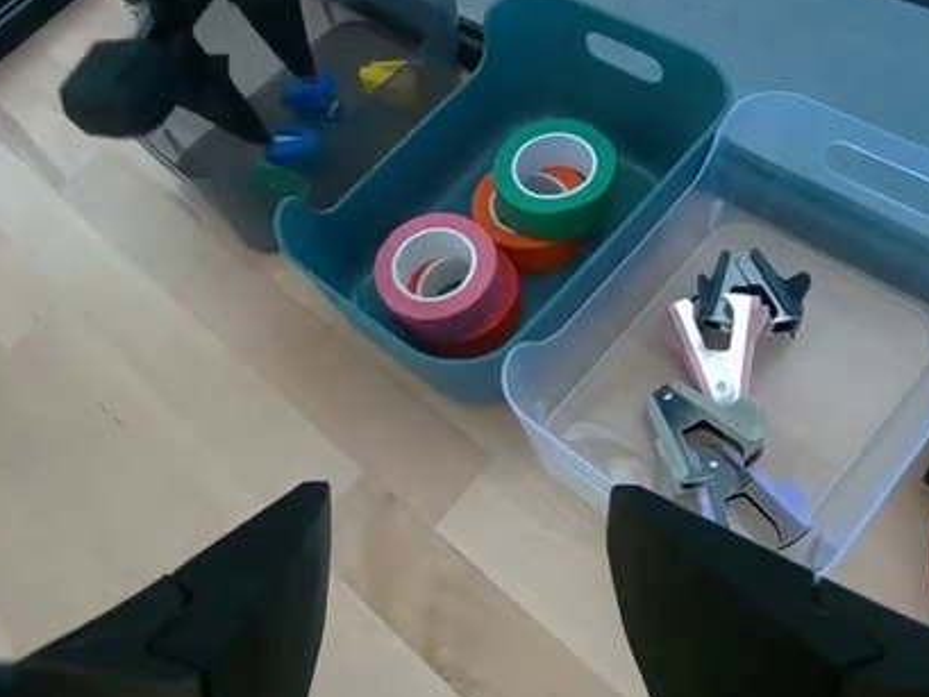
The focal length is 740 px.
For alignment with the gripper, which side of the frame should the tape be shifted toward?
a. left b. right
a.
Would the fingertips go beyond being level with the tape if the gripper moved 0.1 metres the way it points?
a. No b. Yes
a.
In this image, which way should the gripper move vertically to get farther from the teal bin near (575, 64)? Pick up or down.
a. up b. down
b.
To keep away from the teal bin near (575, 64), should the gripper head left or head right?
a. right b. left
b.
If the robot picked up the teal bin near (575, 64), which way would it have to carry it in the image to reach the tape, down or up?
a. up b. down
b.
Does 0.14 metres of forward motion overshoot the teal bin near (575, 64), in terms of where the gripper's fingertips end up?
a. Yes b. No
b.
